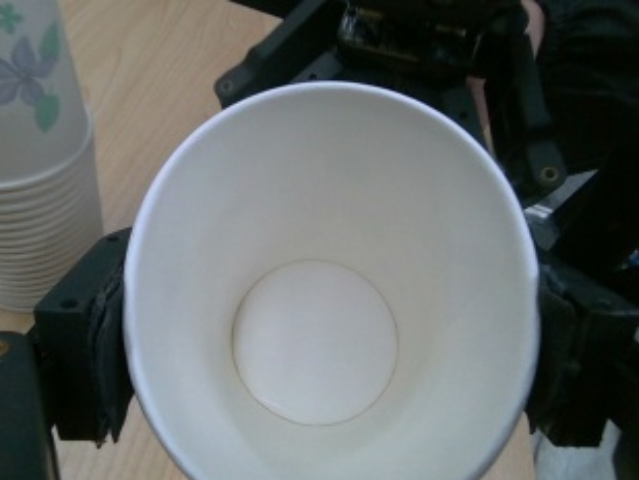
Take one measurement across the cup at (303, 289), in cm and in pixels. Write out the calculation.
Physical size ≈ 7.1 cm
Endpoints: (125, 289), (536, 289)
Size in the image = 536 - 125 = 411 px
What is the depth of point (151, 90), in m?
0.369
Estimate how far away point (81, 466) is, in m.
0.200
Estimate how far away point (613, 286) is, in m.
0.380
